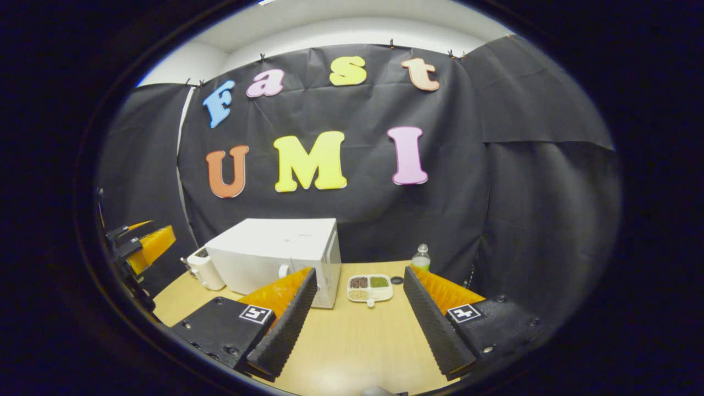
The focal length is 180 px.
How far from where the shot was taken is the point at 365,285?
1.884ft

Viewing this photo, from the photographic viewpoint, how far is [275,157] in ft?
2.588

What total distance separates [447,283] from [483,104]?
39.78 inches

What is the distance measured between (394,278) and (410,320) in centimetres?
23.7

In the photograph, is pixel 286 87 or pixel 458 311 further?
pixel 286 87

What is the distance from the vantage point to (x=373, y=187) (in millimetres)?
801

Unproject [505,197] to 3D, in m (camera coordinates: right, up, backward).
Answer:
(0.688, 0.027, -0.579)

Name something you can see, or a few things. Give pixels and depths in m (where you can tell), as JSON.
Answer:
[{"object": "bottle", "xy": [421, 258], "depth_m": 0.488}, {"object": "small dark ring", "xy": [397, 280]}, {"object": "food tray", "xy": [370, 287], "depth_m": 0.555}, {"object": "white toaster", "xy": [204, 270]}]

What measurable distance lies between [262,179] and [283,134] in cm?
27.5

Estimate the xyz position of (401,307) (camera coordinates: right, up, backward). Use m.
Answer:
(0.149, -0.377, -0.448)

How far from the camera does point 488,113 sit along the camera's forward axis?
0.570 metres

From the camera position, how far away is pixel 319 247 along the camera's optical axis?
442mm

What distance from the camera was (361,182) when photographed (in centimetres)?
80.5

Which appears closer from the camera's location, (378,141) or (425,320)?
(425,320)

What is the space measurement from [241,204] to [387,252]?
802mm

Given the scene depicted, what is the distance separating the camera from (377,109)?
73.4 cm

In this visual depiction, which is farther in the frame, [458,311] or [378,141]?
[378,141]

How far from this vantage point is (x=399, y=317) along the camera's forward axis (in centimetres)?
40.2
